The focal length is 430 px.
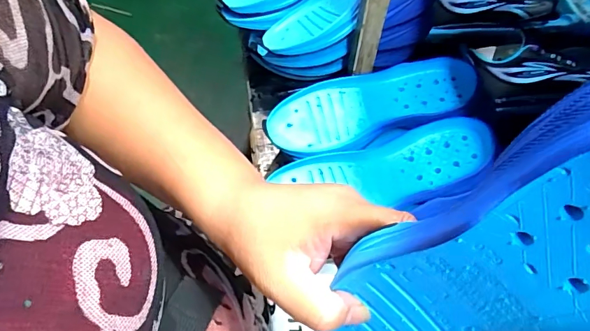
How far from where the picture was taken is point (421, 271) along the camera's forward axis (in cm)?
19.3

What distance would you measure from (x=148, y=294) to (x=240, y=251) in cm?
5.6

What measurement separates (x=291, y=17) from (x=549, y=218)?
0.484 metres

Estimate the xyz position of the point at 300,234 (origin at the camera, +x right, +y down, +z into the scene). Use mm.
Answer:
(3, 37, 229)

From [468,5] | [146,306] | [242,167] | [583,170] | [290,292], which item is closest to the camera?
[583,170]

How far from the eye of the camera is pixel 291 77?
600mm

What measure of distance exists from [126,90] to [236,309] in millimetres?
181

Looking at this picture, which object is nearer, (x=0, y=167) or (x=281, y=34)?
(x=0, y=167)

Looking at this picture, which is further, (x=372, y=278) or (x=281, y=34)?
(x=281, y=34)

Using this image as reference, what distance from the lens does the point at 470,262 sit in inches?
6.75

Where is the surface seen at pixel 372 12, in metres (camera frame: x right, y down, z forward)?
(0.083, -0.164, 0.460)

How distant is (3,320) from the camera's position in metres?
0.147

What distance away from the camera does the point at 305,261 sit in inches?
9.23

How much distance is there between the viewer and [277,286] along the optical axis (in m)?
0.225

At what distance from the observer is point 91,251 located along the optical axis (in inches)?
7.16

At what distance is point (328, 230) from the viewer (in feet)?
0.732

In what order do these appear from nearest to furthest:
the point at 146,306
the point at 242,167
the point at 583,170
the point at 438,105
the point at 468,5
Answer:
the point at 583,170, the point at 146,306, the point at 242,167, the point at 438,105, the point at 468,5

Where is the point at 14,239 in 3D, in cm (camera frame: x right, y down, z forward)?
(-10.5, 2.8, 16.0)

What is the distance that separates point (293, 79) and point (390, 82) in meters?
0.152

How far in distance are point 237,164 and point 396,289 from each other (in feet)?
0.421

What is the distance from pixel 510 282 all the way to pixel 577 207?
1.70 inches

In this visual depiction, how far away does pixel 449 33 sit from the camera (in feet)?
2.553

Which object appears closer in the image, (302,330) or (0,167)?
(0,167)
